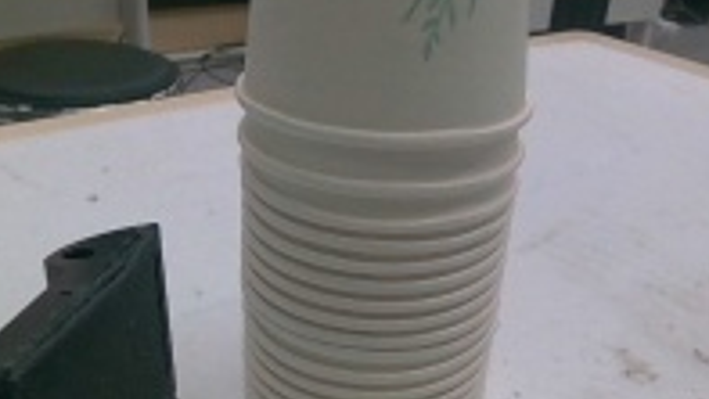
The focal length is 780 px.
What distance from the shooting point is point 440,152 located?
0.561ft

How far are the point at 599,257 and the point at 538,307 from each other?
6.0 centimetres

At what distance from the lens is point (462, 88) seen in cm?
16.7

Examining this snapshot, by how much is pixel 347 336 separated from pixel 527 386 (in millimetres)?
109

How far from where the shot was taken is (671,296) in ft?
1.091

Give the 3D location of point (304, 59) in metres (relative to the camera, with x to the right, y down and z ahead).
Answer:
(-0.010, -0.029, 0.168)

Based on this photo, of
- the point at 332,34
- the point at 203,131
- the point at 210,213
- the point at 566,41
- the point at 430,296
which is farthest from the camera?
the point at 566,41

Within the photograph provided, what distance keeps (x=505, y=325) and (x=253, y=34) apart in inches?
6.75

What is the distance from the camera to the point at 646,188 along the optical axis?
0.438m

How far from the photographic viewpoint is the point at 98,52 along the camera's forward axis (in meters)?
1.321

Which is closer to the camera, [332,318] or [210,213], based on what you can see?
[332,318]

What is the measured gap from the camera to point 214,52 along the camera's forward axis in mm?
2789

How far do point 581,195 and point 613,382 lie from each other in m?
0.165

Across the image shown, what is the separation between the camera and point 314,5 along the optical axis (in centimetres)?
16.3

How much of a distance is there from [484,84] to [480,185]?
23 millimetres

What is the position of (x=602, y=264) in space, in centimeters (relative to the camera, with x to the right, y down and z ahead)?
(11.5, 3.0, 35.3)

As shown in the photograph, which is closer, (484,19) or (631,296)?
(484,19)

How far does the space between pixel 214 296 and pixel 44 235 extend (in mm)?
89

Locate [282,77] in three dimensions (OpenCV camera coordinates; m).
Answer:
(-0.015, -0.026, 0.174)

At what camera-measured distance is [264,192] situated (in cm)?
18.5

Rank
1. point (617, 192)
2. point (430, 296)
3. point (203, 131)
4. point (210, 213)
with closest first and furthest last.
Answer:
point (430, 296) → point (210, 213) → point (617, 192) → point (203, 131)

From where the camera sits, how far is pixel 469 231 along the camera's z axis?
18.3cm

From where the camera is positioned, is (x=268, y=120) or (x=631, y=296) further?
(x=631, y=296)
